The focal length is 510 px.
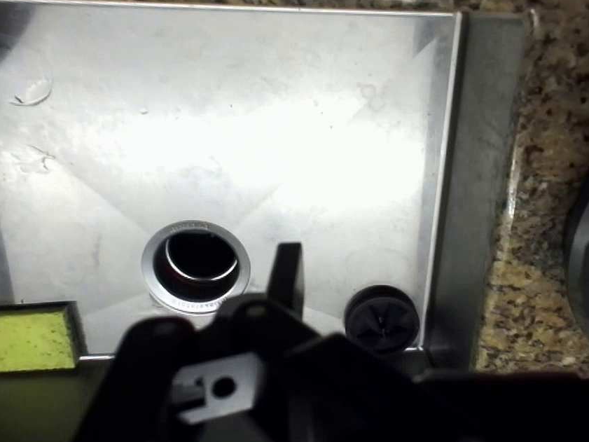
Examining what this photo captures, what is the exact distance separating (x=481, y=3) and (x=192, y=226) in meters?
0.358

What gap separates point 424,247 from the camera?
1.797 feet

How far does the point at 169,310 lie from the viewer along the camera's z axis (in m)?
0.591

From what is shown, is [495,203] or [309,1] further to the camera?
[495,203]

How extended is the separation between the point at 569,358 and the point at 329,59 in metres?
0.339

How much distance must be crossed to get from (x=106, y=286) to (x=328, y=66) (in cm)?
33.3

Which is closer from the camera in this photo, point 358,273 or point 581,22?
point 581,22

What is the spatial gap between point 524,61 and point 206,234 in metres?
0.359

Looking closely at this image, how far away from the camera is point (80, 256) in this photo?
566 mm

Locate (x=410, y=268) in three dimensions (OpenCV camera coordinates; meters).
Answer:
(0.128, 0.053, 0.560)

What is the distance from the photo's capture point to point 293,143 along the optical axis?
0.507m

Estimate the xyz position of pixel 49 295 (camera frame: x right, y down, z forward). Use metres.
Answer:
(-0.261, 0.080, 0.585)

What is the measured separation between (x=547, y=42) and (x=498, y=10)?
0.039m

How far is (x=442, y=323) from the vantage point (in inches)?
21.16

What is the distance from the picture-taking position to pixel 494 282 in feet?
1.282

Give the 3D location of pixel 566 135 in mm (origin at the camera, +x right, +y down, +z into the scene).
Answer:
(189, -59, 339)

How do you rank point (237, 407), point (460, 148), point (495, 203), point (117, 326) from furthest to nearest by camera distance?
point (117, 326)
point (460, 148)
point (495, 203)
point (237, 407)

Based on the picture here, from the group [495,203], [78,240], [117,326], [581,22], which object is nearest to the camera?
[581,22]

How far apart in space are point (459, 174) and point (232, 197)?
0.228m

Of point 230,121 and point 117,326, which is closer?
point 230,121

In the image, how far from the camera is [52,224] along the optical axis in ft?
1.810

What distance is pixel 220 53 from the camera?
0.471 metres

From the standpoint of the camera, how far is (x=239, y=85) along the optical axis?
483mm
